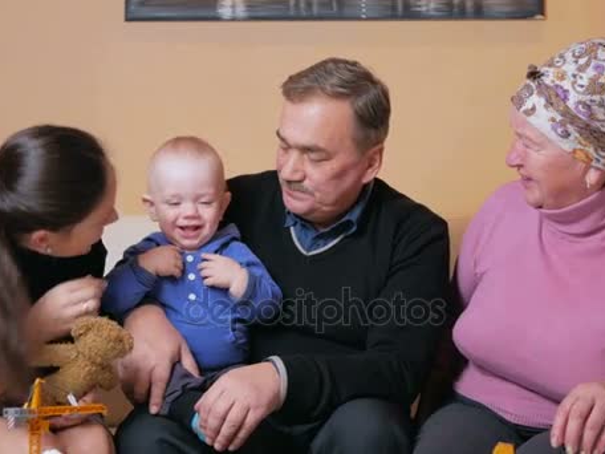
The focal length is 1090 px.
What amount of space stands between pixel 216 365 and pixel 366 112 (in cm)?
57

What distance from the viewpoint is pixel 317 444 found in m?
1.95

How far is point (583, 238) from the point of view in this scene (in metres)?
1.98

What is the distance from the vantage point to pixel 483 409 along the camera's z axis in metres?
2.05

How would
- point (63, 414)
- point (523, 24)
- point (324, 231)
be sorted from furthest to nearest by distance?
point (523, 24) → point (324, 231) → point (63, 414)

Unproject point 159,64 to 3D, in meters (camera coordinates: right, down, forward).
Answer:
(-0.37, -0.42, 2.81)

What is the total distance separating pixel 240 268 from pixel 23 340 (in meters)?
0.44

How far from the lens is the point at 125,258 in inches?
85.4

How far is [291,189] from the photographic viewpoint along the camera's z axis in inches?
83.0

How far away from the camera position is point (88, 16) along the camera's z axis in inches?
110

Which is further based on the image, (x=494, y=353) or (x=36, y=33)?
(x=36, y=33)

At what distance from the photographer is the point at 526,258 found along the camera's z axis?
2.03 m

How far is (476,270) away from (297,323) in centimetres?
37

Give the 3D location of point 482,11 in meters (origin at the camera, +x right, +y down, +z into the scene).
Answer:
(0.45, -0.55, 2.74)

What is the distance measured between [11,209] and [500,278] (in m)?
0.90

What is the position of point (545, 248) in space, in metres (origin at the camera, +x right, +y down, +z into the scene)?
(0.46, 0.04, 2.03)

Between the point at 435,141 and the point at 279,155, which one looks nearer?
the point at 279,155

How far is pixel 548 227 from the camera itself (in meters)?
2.04

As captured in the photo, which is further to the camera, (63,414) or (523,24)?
(523,24)

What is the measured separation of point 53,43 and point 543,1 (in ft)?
4.13

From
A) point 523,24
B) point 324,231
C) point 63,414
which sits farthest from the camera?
point 523,24

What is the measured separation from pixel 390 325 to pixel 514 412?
279 mm

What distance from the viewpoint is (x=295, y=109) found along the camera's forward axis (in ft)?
6.84
